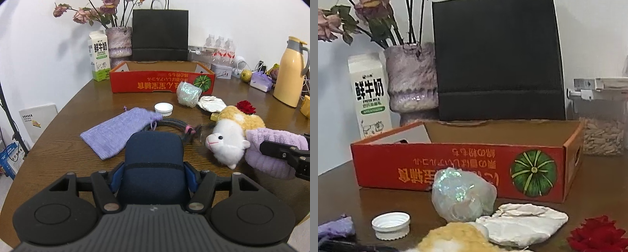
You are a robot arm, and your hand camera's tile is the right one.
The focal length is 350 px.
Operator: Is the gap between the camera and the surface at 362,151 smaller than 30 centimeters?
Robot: No.
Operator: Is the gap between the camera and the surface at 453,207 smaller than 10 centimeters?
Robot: No.
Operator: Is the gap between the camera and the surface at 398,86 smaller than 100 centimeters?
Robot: Yes.
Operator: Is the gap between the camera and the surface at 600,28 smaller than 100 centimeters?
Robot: Yes.
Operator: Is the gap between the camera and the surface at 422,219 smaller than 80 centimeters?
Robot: Yes.
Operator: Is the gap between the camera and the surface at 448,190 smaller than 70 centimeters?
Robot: Yes.
